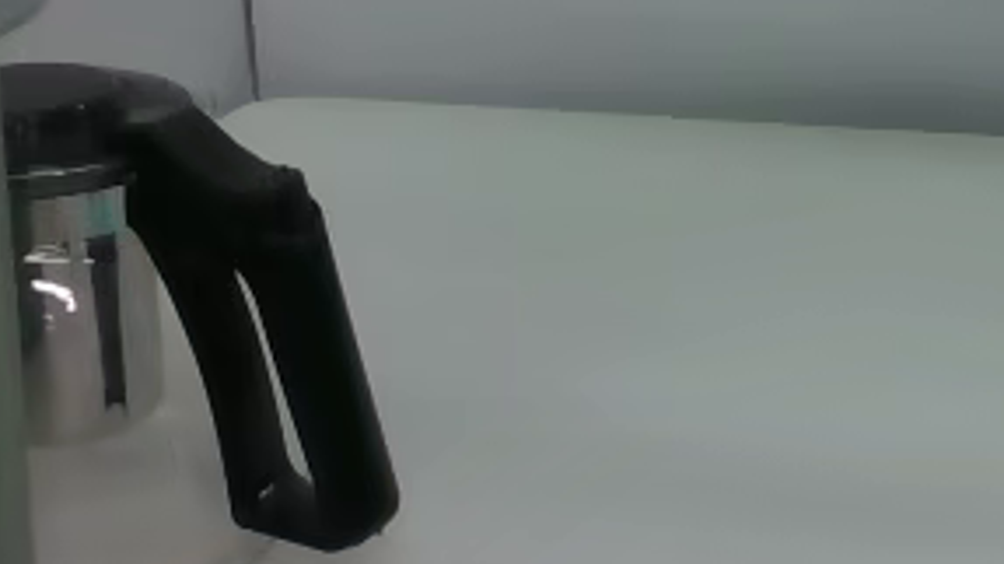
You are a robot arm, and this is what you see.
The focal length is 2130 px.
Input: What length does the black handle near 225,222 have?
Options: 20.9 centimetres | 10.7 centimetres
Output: 10.7 centimetres
